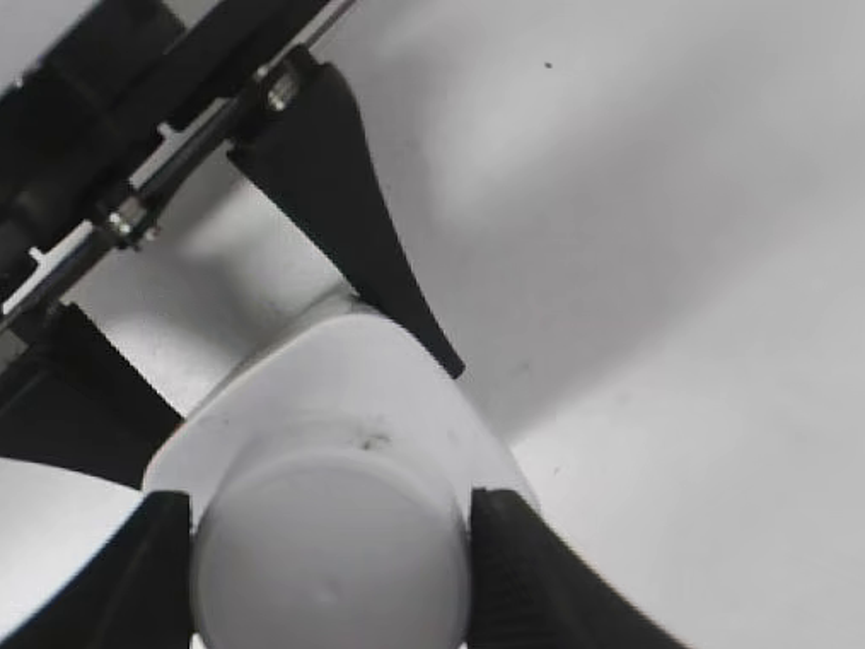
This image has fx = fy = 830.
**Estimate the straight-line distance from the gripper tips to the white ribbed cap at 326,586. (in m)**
Approx. 0.014 metres.

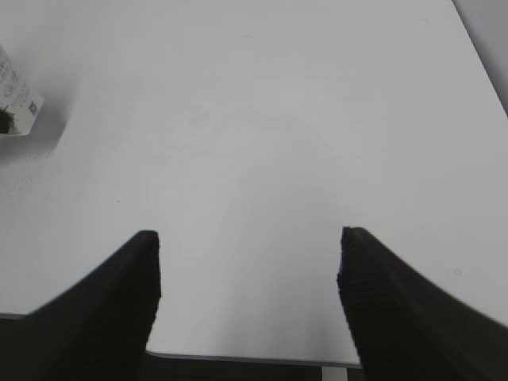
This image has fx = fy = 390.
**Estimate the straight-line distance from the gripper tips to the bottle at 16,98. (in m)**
Approx. 0.346 metres.

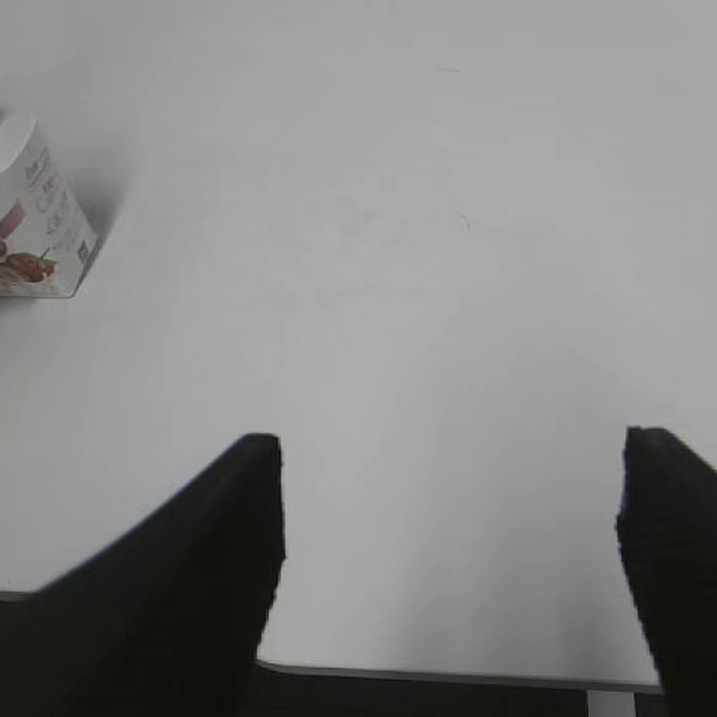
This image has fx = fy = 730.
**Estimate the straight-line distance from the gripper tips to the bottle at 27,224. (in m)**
Approx. 0.354 metres.

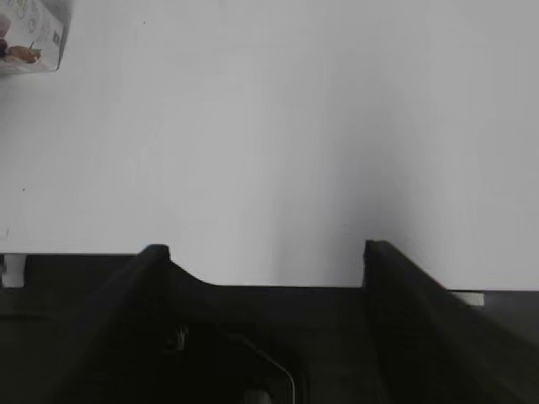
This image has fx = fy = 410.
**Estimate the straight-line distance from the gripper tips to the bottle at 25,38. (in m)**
Approx. 0.323 metres.

